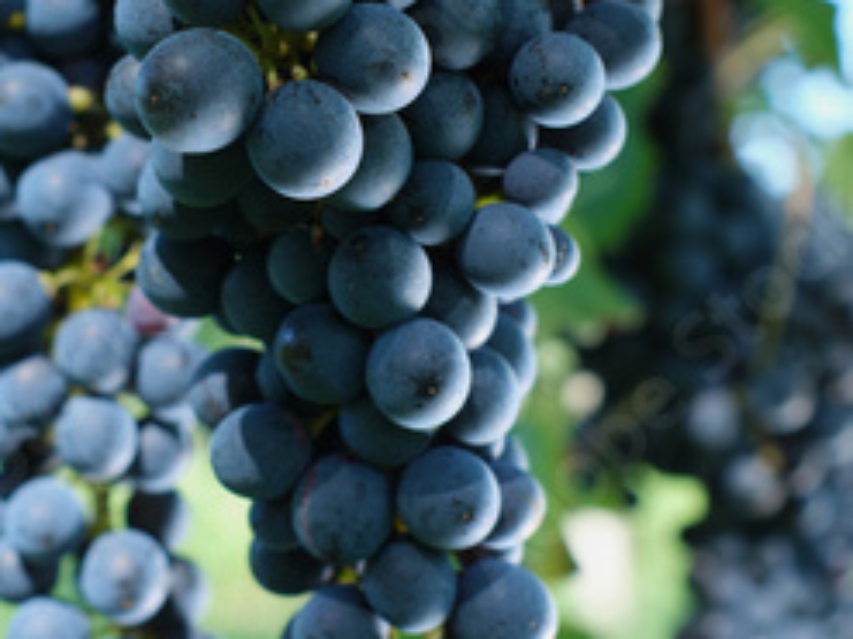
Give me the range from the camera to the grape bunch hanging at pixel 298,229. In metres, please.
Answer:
0.282 metres
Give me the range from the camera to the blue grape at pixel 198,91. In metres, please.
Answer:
0.258 metres
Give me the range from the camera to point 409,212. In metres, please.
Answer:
0.275 metres
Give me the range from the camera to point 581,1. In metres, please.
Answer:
0.294 metres
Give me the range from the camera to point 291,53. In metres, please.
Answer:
0.276 metres
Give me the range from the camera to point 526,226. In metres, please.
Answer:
0.275 metres
